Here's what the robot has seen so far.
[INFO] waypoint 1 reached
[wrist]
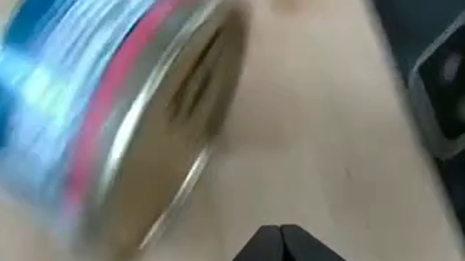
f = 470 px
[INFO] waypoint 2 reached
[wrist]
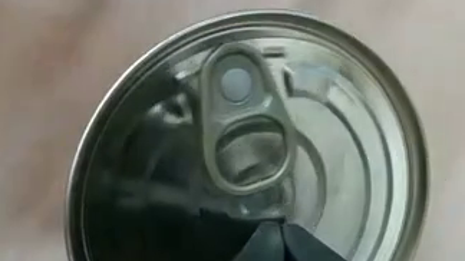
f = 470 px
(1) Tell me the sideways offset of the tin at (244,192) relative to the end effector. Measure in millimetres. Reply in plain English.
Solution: 9 millimetres left or so.
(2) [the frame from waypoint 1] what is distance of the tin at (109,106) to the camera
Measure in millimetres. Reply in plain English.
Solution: The depth is 98 millimetres.
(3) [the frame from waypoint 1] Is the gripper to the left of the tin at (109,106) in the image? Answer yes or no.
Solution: No.
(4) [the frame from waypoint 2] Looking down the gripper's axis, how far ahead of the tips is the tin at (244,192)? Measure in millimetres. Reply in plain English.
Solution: 28 millimetres in the pointing direction.
